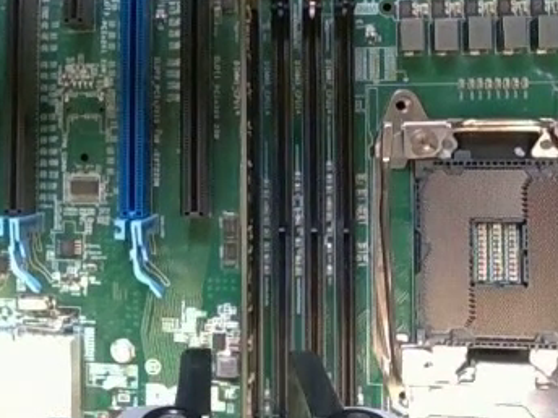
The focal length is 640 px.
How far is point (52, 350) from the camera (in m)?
0.214
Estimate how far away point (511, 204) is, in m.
0.201
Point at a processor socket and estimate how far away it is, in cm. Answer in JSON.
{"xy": [498, 251], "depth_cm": 20.1}
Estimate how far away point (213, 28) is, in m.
0.217
